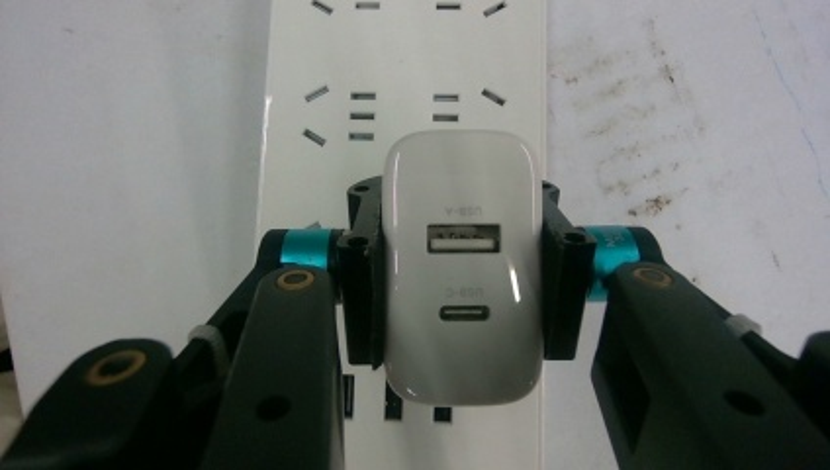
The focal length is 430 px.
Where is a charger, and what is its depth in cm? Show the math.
Position in the image: (464, 267)
Edge pixels: (461, 132), (464, 404)
Apparent size = √((464 - 461)² + (404 - 132)²) = 272 px
Real size ≈ 6.0 cm
Depth = focal length · real size / apparent size = 430 · 6.0 / 272 = 9.5 cm
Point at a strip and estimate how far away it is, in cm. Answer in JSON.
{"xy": [296, 59], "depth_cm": 13.1}
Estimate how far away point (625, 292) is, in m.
0.07
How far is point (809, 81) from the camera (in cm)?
15.7
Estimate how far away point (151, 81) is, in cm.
16.2
